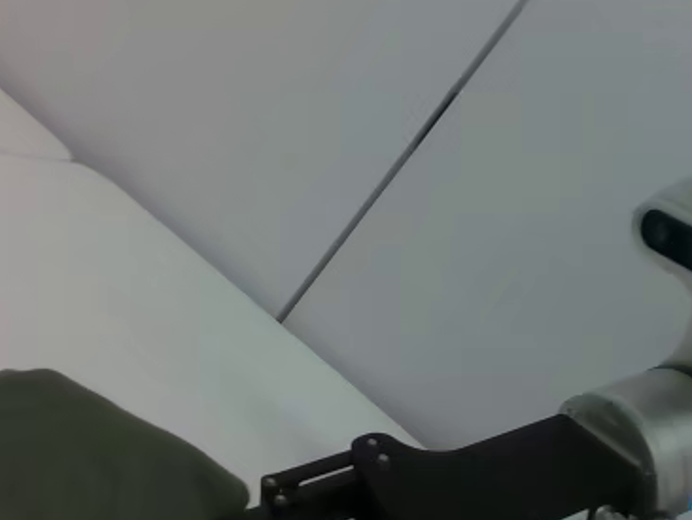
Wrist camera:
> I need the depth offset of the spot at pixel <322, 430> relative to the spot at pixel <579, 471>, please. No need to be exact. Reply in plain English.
How much farther the spot at pixel <322, 430> is than the spot at pixel <579, 471> from the camera: 27 centimetres.
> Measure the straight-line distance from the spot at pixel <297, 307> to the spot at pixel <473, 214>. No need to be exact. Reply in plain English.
Measured point to point, the spot at pixel <297, 307> and the spot at pixel <473, 214> are 14 centimetres apart.
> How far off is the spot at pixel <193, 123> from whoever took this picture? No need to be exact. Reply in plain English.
Along the camera's viewing axis, the spot at pixel <193, 123> is 82 centimetres out.
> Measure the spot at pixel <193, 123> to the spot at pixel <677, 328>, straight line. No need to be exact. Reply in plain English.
The straight-line distance between the spot at pixel <193, 123> and the spot at pixel <677, 328> is 36 centimetres.
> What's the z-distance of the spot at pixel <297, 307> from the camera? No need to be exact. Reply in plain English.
In this image, the depth of the spot at pixel <297, 307> is roughly 81 centimetres.
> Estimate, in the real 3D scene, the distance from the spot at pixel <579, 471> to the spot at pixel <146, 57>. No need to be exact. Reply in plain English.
In the real scene, the spot at pixel <579, 471> and the spot at pixel <146, 57> are separated by 54 centimetres, point to point.
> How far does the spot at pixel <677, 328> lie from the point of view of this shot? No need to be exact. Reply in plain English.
From the viewpoint of this photo, the spot at pixel <677, 328> is 74 centimetres away.
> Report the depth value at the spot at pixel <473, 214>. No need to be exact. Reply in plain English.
The estimated depth of the spot at pixel <473, 214> from the camera is 77 centimetres.
